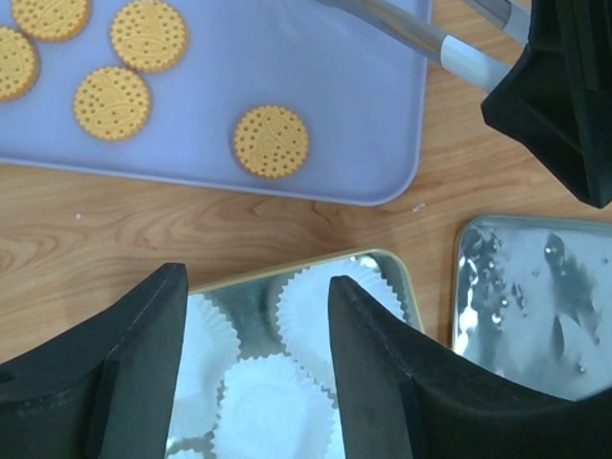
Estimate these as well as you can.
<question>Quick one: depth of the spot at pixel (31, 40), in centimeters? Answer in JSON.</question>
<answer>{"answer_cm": 33.5}</answer>
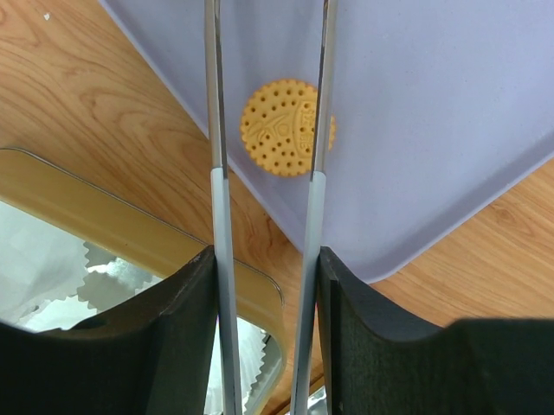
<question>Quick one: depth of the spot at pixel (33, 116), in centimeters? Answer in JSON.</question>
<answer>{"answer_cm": 19.3}</answer>
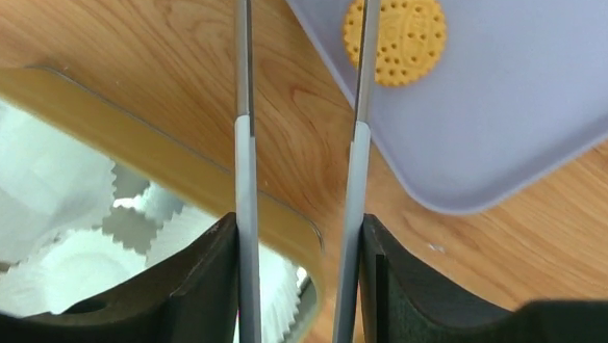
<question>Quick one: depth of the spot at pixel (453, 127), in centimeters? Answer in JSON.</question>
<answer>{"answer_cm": 22.0}</answer>
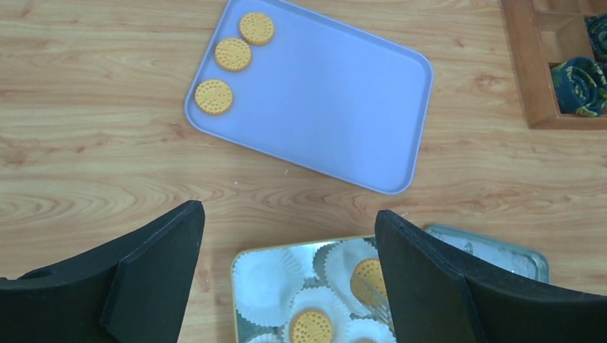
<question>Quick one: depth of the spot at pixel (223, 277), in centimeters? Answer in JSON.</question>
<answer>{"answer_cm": 41.2}</answer>
